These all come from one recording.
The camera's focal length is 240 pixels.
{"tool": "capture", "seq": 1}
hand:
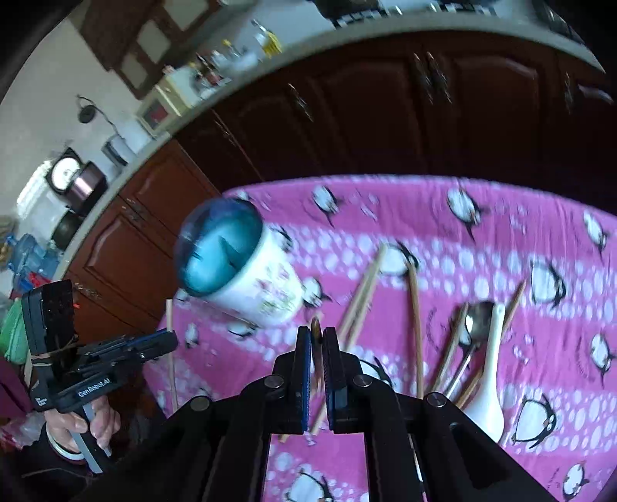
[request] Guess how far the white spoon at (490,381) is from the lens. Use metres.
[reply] 0.149 m
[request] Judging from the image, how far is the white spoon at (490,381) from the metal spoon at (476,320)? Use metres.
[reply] 0.064 m
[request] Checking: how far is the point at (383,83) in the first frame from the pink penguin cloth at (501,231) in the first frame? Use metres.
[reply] 0.556 m
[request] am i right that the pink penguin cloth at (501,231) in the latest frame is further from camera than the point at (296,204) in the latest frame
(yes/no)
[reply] no
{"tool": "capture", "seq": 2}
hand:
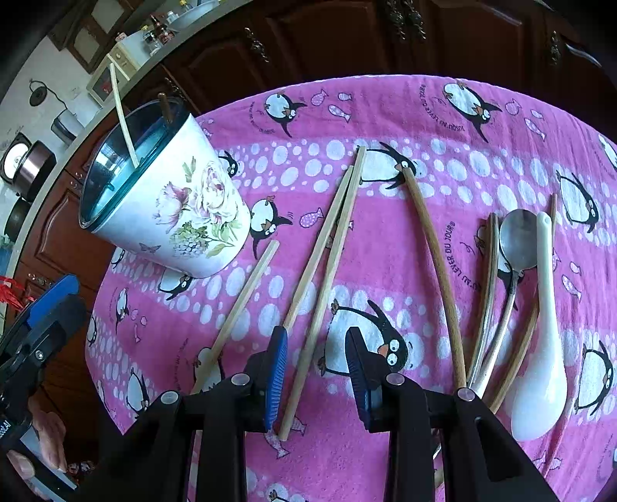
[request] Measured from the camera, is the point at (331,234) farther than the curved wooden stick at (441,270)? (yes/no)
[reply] yes
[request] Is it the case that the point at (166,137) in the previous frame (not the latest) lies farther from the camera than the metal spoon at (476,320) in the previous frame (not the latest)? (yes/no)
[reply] yes
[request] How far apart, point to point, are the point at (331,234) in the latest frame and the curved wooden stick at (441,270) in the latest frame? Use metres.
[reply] 0.081 m
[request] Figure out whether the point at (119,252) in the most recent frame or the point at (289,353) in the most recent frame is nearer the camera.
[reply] the point at (289,353) in the most recent frame
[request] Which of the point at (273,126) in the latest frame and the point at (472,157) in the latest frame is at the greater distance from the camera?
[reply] the point at (273,126) in the latest frame
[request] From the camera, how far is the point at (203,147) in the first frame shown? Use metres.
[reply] 0.978 m
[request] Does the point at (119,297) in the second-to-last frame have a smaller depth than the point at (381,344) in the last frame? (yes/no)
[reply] no
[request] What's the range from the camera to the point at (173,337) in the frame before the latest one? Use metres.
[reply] 0.183 m
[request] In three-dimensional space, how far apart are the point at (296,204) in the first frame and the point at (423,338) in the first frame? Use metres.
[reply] 0.268 m
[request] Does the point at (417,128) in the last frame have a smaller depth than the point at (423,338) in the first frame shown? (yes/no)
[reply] yes
